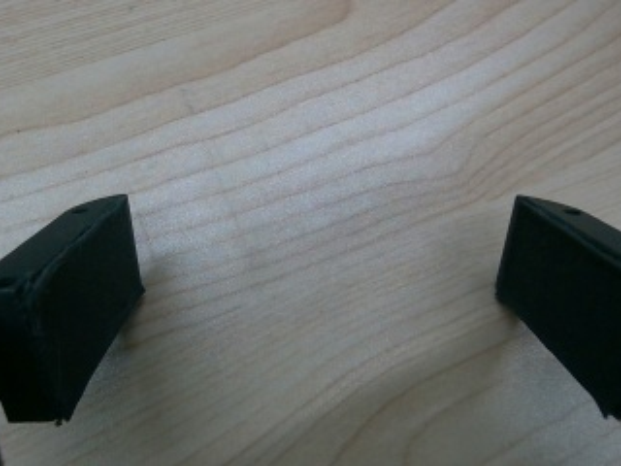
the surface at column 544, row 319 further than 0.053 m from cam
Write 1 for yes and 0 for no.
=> 1
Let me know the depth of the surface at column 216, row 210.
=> 0.108 m
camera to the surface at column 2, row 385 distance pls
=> 0.059 m
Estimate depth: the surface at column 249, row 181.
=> 0.112 m
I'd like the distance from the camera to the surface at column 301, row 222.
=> 0.108 m
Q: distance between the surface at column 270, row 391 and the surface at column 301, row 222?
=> 0.041 m
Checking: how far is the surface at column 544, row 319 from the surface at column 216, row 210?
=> 0.077 m
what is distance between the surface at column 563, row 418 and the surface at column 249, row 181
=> 0.092 m
